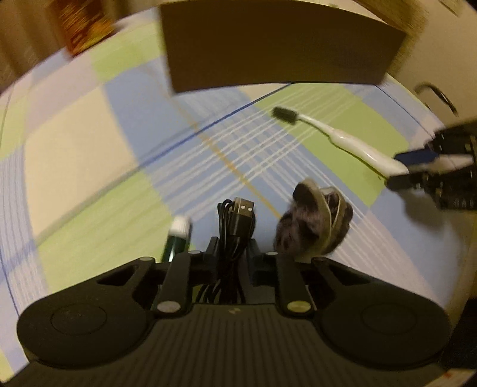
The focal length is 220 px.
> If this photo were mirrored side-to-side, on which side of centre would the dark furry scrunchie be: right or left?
left
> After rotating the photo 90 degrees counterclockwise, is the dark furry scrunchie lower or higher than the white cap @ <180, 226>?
higher
